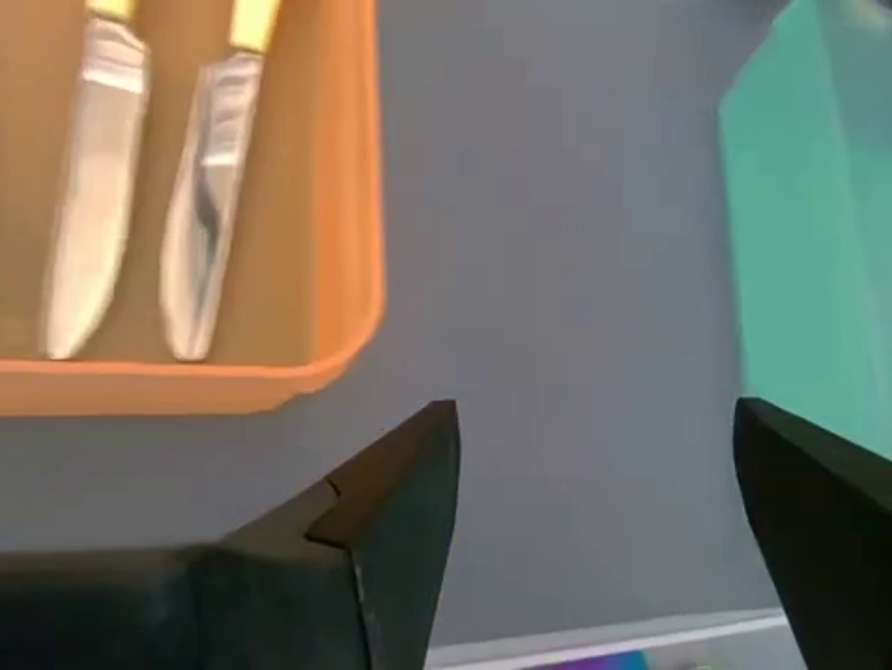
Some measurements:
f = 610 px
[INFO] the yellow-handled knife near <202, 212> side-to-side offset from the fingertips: left 11 cm
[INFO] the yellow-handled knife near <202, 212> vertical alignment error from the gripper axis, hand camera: up 3 cm
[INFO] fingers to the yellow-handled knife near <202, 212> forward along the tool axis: 8 cm
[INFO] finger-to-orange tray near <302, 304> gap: 12 cm
